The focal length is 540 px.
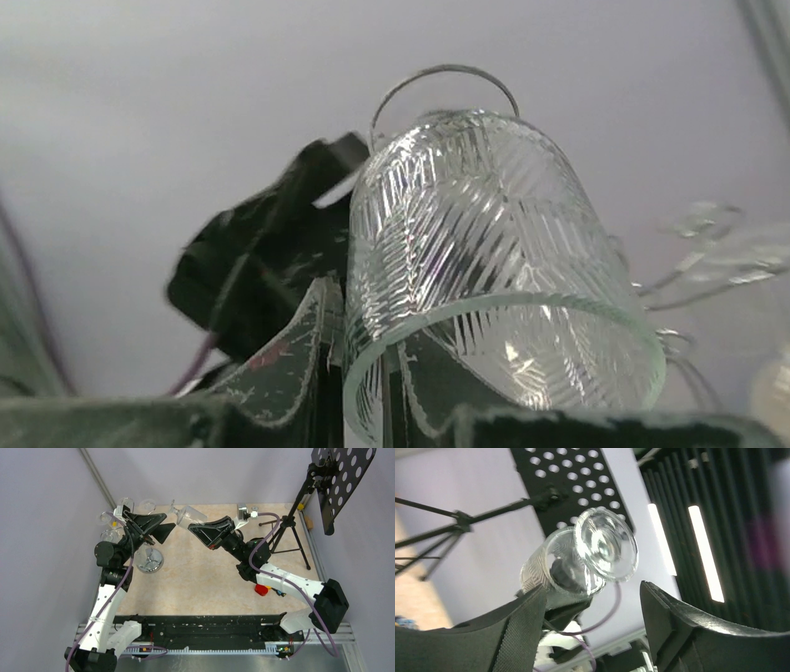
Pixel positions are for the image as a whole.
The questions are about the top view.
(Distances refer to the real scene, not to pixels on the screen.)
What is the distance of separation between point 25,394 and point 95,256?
0.623 ft

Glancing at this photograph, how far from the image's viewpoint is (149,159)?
0.67m

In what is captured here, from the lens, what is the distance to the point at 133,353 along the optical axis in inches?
27.57

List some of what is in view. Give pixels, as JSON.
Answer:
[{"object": "wine glass", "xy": [473, 229]}]

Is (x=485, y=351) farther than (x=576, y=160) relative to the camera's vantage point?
No

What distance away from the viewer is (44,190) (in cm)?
66.8

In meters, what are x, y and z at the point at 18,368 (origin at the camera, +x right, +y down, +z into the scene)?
(-0.474, 0.182, 0.659)

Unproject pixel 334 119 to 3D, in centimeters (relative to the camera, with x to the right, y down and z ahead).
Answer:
(-7.8, -13.2, 67.9)

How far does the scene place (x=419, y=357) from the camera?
9.2 centimetres

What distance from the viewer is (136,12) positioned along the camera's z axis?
0.65 m

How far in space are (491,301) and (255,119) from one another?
618 millimetres

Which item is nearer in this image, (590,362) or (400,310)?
(400,310)

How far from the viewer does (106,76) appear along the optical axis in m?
0.66

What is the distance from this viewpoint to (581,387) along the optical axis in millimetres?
138

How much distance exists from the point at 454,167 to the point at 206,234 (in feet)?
0.83

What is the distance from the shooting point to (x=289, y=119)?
67.6 centimetres

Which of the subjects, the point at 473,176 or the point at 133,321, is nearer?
the point at 473,176

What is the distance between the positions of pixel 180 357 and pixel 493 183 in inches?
26.69
